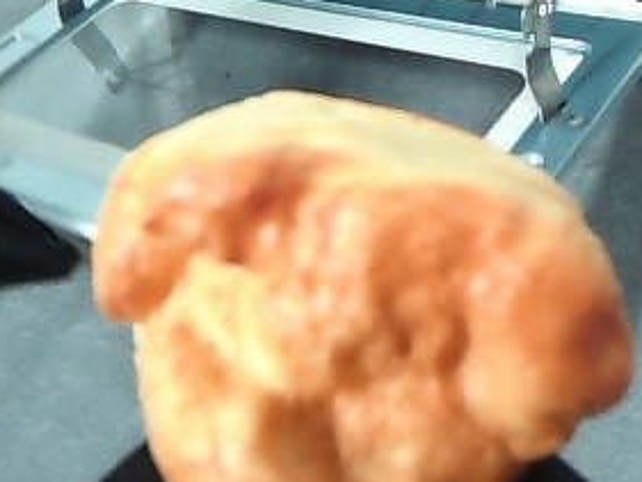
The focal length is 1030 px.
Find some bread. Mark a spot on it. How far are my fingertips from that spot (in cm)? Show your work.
Where the fingertips would meet: pixel (344, 420), depth ≈ 12.3 cm
Bread: pixel (355, 357), depth ≈ 8.4 cm
Forward = object depth - fingertip depth = 8.4 - 12.3 = -3.9 cm
Right of the fingertips ≈ 0.1 cm
Down from the fingertips ≈ -1.5 cm
Straight-line distance = √(forward² + right² + down²) = √((-3.9)² + 0.1² + (-1.5)²) = 4.2 cm
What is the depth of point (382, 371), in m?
0.085
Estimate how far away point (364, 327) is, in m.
0.083
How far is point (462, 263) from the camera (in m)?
0.085
